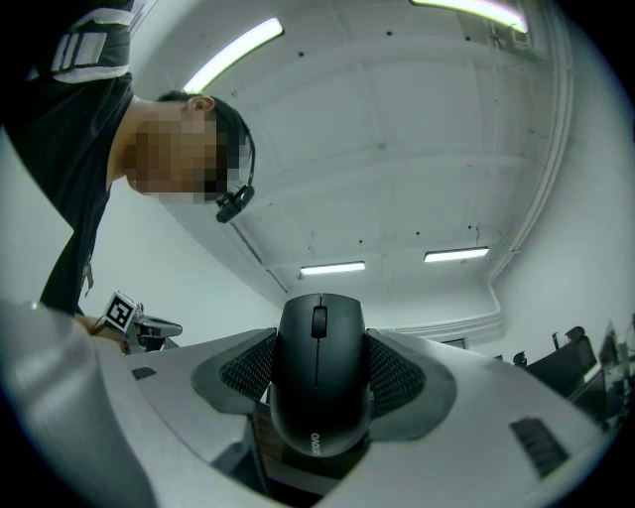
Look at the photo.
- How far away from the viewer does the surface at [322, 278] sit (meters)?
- 3.911 m.
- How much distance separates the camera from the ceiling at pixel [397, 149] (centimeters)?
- 163.5 cm.
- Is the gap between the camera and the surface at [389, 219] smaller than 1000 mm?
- Nope.
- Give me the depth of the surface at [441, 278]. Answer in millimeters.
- 3014 mm.
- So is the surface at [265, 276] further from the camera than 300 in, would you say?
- Nope.
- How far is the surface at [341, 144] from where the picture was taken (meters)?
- 1.741 m.
